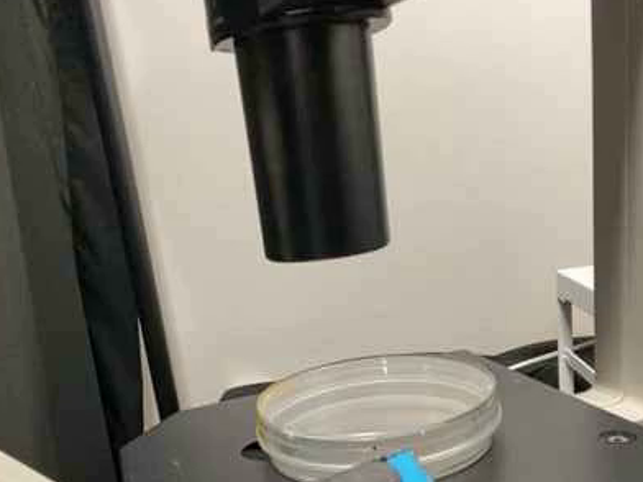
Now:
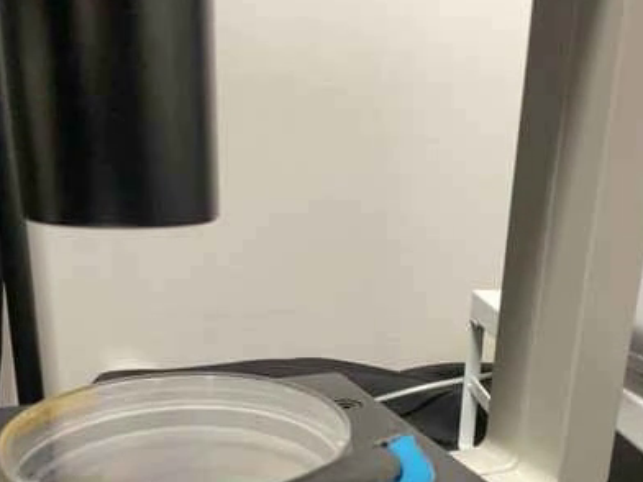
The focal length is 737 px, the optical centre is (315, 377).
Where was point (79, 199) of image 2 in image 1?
[304, 240]
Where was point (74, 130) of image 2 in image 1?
[305, 201]
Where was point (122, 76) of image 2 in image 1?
[331, 165]
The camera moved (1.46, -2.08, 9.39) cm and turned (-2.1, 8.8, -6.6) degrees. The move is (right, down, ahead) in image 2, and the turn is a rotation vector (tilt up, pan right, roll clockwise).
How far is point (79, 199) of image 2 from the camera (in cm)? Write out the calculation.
In image 1: (304, 240)
Lens distortion: small
Without the rotation = (304, 240) rotated by (2.1, -8.8, 6.6) degrees = (207, 203)
Parallax in x = 207 - 79 = 128 px
Pixels from centre = 207 - 315 = -108 px
Depth = (focal length × move right - pixels from centre × move ahead) / parallax = (737 × 1.46 - (-108) × 9.39) / 128 = (1076.02 - (-1014.12)) / 128 = 2090.14 / 128 = 16.3 cm
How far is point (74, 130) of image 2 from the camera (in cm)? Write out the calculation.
In image 1: (305, 201)
Lens distortion: small
Without the rotation = (305, 201) rotated by (2.1, -8.8, 6.6) degrees = (213, 163)
Parallax in x = 213 - 74 = 139 px
Pixels from centre = 213 - 315 = -102 px
Depth = (focal length × move right - pixels from centre × move ahead) / parallax = (737 × 1.46 - (-102) × 9.39) / 139 = (1076.02 - (-957.78)) / 139 = 2033.8 / 139 = 14.6 cm
